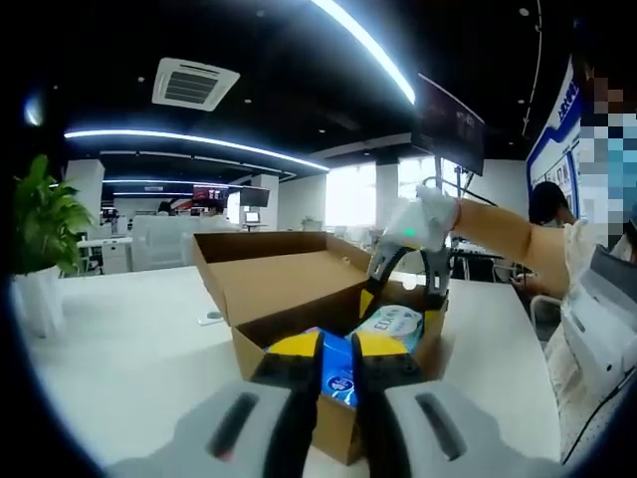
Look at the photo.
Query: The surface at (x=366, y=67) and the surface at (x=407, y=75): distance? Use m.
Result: Just about 0.48 m.
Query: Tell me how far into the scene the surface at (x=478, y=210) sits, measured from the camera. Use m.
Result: Somewhere near 0.26 m.
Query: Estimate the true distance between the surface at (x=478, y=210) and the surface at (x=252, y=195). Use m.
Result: Around 3.73 m.
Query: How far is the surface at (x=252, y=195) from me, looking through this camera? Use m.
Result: Maybe 3.50 m.
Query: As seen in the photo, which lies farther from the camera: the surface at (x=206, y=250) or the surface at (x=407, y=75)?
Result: My answer is the surface at (x=407, y=75).
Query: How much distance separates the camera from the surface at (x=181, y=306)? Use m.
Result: The camera is 0.39 m from the surface at (x=181, y=306).
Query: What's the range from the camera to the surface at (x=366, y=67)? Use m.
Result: 1.77 m from the camera.
